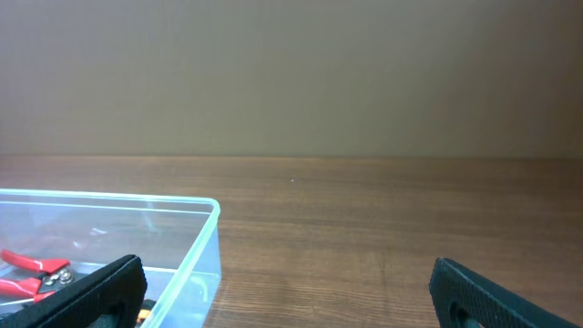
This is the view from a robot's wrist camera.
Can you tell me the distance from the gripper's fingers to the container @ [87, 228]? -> Approx. 13.8 inches
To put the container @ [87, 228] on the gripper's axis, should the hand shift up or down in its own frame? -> Down
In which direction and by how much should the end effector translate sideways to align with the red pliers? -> Left: 10.4 inches
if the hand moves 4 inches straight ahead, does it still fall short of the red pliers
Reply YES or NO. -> YES
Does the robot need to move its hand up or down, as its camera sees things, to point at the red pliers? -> Down
